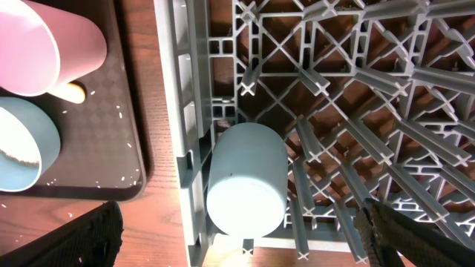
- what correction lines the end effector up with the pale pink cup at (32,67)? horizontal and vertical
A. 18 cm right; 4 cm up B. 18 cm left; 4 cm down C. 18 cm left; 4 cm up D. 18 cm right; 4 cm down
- C
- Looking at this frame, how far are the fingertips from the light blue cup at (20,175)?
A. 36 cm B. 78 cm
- A
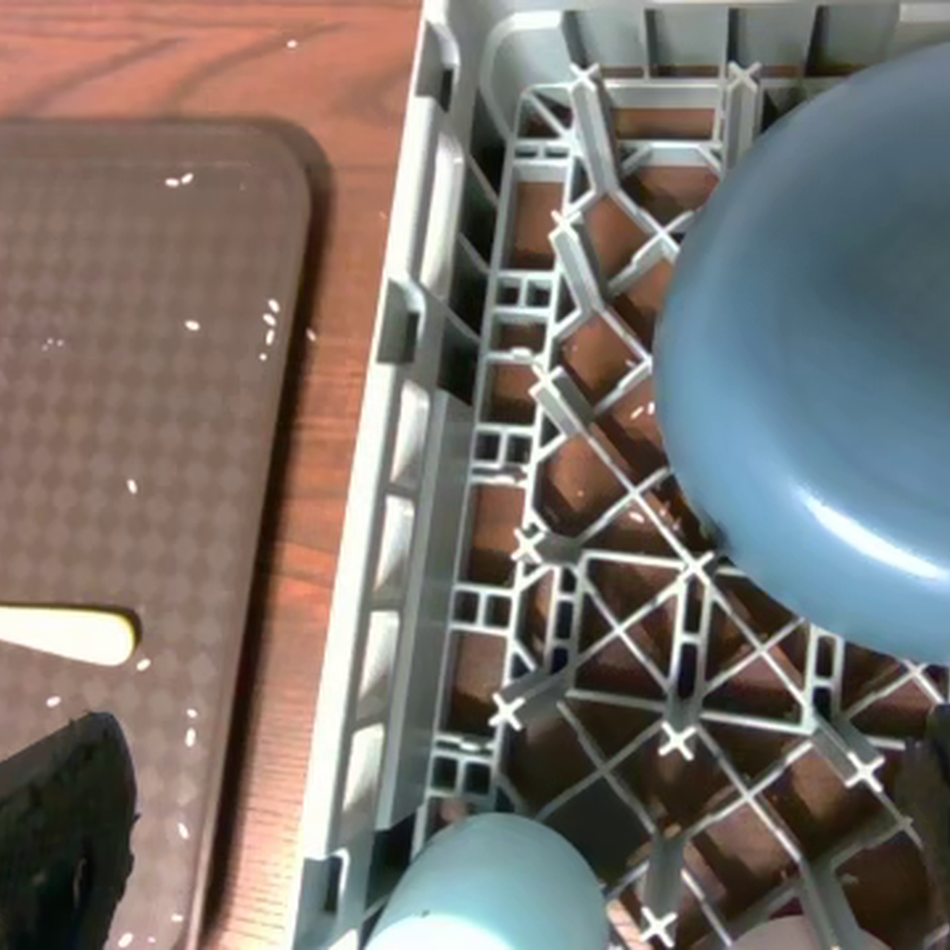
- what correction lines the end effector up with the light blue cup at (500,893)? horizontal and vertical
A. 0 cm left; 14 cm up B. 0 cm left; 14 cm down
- B
